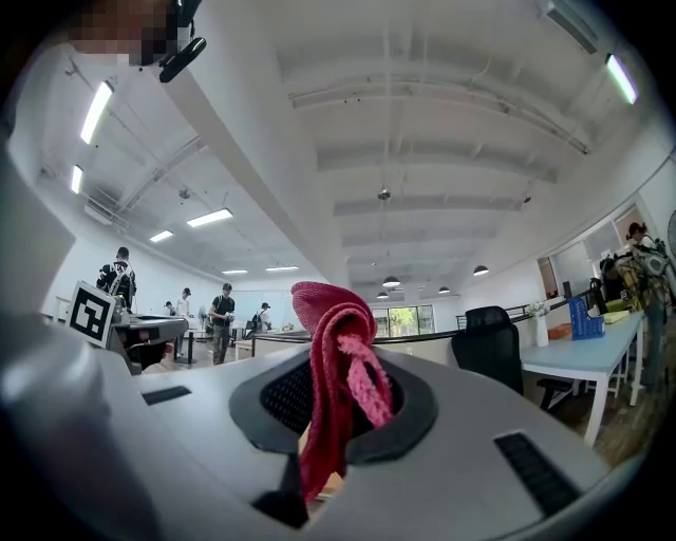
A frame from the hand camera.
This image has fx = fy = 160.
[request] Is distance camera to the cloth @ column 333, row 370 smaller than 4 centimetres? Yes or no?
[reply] no
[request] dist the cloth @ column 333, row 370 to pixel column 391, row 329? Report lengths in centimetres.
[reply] 679.8 centimetres
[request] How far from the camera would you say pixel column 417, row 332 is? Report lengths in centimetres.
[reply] 590.5 centimetres
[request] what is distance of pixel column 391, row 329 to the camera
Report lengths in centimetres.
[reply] 604.4 centimetres
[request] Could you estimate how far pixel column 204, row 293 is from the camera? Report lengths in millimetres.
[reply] 5171 millimetres
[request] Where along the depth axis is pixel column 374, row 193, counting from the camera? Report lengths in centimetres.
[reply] 322.5 centimetres
